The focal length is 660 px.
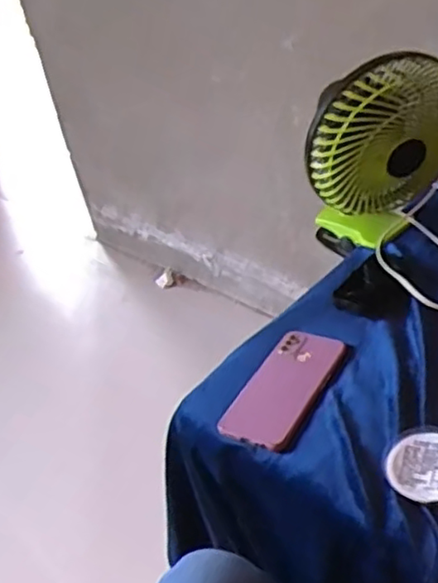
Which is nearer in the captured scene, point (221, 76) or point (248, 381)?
point (248, 381)

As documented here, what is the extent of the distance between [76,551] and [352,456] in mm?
573

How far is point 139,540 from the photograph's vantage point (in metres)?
1.098

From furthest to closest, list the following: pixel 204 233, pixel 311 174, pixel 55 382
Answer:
pixel 204 233, pixel 55 382, pixel 311 174

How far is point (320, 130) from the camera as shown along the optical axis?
2.576 ft

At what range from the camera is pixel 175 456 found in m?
0.770

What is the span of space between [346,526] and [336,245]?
1.589ft

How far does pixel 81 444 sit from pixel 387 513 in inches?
22.78

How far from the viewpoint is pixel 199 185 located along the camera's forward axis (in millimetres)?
1681

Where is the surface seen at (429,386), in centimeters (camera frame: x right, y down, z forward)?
(21.2, 9.6, 66.1)

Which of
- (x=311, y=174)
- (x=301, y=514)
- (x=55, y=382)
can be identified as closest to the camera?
(x=301, y=514)

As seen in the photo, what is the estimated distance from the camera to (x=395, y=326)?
75.2 cm

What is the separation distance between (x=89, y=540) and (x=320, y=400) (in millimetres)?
531

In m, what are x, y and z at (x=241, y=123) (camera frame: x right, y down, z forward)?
(0.047, -0.355, 1.394)

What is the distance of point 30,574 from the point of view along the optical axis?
0.968 m

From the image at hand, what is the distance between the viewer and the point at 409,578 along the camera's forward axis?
531mm

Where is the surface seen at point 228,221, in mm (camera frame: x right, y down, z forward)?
(22, -167, 1570)

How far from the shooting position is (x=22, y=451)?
2.912 feet

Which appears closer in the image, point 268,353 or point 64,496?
point 268,353

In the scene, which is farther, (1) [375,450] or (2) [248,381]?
(2) [248,381]

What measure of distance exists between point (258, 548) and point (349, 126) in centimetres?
47.3

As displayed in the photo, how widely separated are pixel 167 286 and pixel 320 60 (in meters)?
0.819

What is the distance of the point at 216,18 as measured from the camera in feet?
4.201
